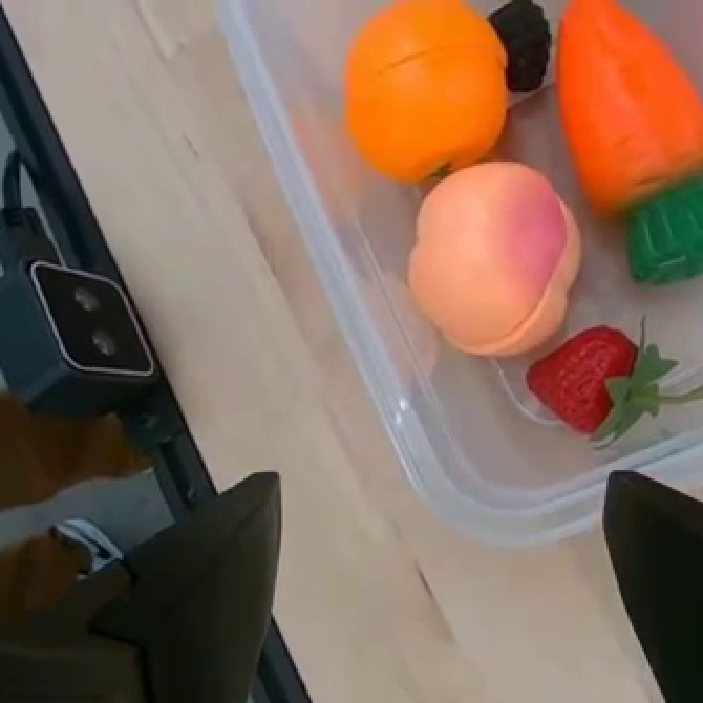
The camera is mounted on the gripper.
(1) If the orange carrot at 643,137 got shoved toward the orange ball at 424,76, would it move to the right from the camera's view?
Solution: no
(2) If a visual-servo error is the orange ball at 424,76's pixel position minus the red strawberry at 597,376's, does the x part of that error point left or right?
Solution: left
